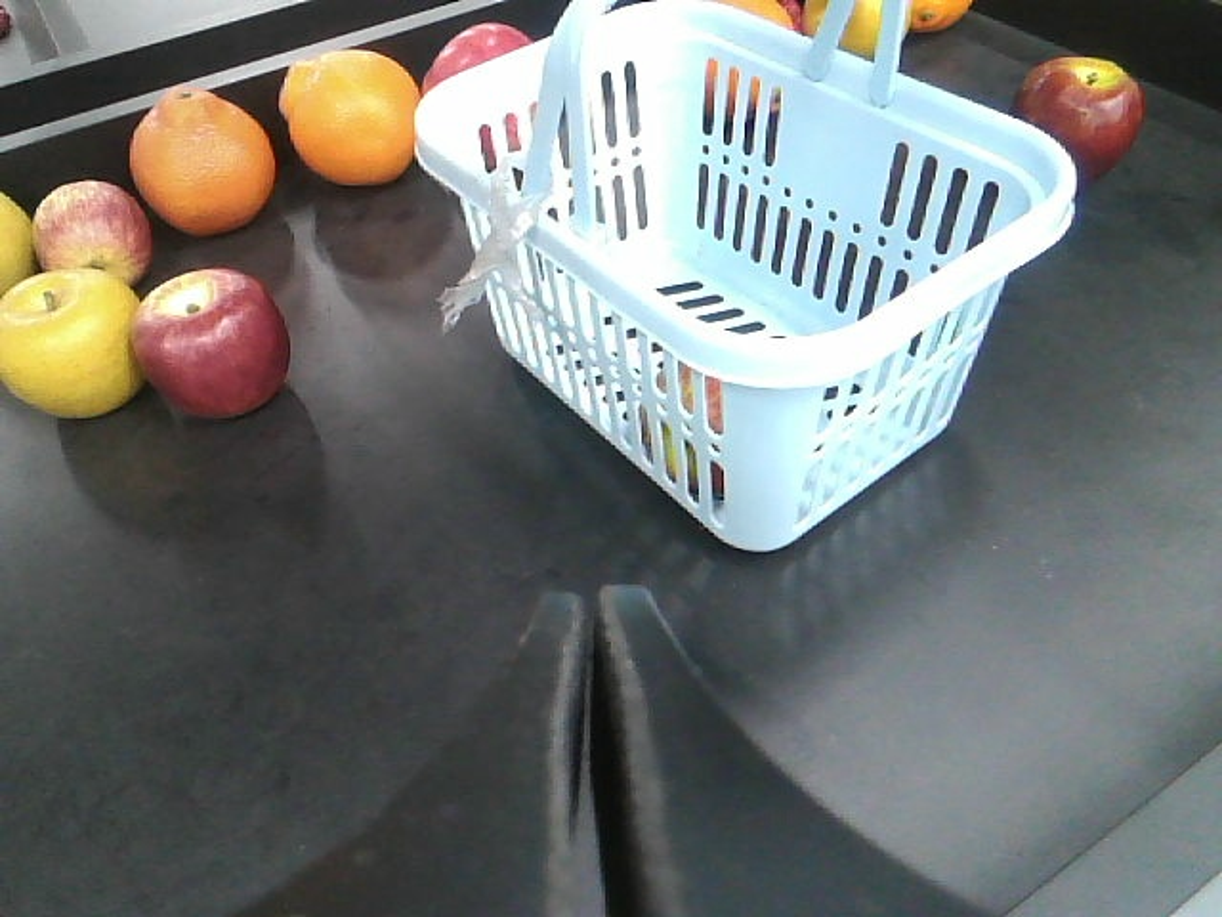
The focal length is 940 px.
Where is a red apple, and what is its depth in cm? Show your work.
Pixel: (210, 333)
Edges: (179, 276), (247, 411)
Apparent size = √((247 - 179)² + (411 - 276)²) = 151 px
Real size ≈ 8.3 cm
Distance = focal length × real size / apparent size = 940 × 8.3 / 151 = 51.7 cm
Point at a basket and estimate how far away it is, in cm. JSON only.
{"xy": [749, 237], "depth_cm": 56.2}
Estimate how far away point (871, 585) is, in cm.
42.9
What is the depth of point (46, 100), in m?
0.734
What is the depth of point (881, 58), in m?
0.436
